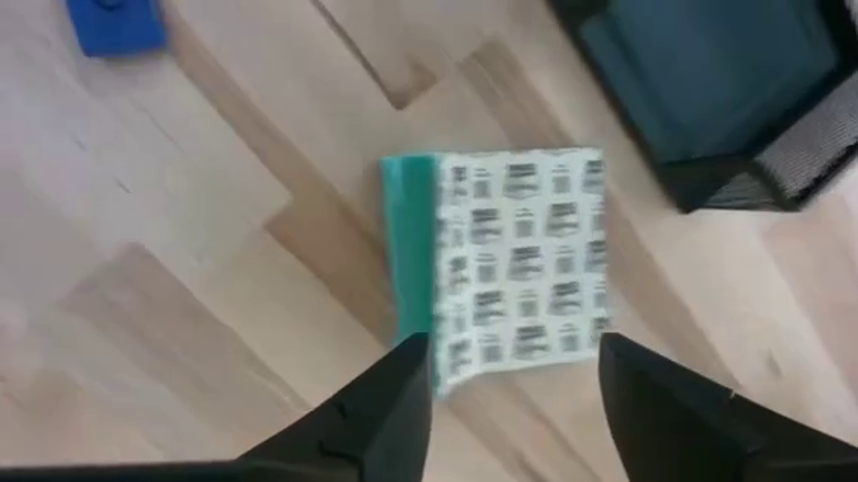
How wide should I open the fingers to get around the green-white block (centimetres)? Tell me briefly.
8.2 cm
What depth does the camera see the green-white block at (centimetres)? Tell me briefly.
Close to 18.1 cm.
